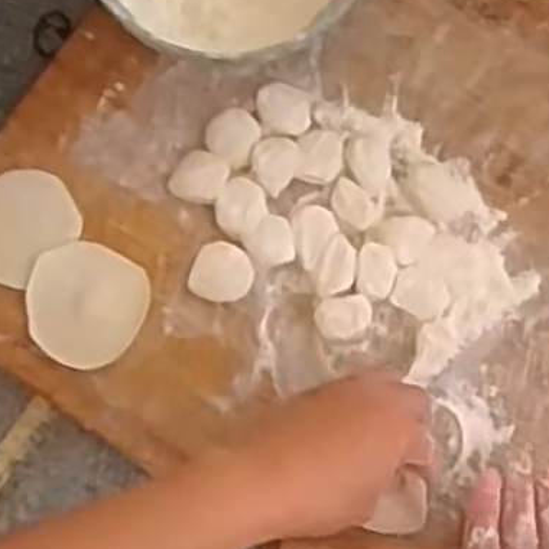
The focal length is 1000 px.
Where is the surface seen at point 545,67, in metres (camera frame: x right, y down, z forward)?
(0.171, -0.131, 0.624)

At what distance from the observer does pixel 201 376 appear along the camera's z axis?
0.599m

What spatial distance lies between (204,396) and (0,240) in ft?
0.509

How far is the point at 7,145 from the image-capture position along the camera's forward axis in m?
0.618

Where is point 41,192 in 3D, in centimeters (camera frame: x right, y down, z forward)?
(-14.2, -5.0, 61.2)

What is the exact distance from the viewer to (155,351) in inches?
23.65

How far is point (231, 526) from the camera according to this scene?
0.471m

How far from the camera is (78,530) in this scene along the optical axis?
44.6cm

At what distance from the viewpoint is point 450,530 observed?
0.575 meters

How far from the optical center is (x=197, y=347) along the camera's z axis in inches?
23.70

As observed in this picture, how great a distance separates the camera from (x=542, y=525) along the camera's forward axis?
55.1 centimetres

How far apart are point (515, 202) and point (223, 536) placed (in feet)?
0.907

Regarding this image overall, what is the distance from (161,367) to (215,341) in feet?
0.118

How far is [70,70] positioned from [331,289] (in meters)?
0.215

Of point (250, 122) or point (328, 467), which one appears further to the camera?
point (250, 122)

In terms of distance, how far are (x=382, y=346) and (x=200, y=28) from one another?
0.714ft

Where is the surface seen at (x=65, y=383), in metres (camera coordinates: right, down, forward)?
(-0.124, 0.065, 0.601)

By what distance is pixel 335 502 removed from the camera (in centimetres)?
50.0

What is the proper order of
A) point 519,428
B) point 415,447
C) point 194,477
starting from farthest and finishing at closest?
point 519,428 > point 415,447 > point 194,477

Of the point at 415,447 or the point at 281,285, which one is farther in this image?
the point at 281,285

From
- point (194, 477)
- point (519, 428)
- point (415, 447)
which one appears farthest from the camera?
point (519, 428)
